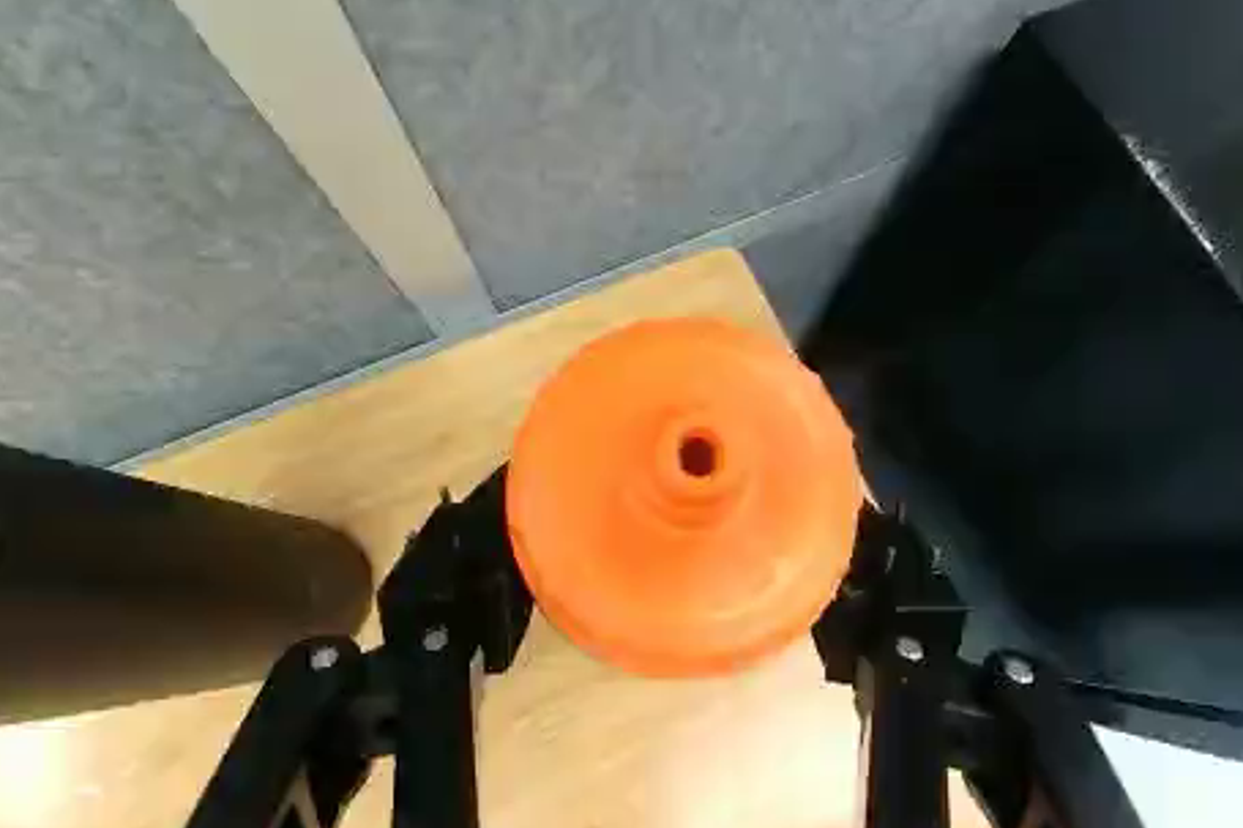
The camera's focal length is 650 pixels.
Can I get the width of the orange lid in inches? 2.5 inches
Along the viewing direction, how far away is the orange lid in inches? 4.0 inches
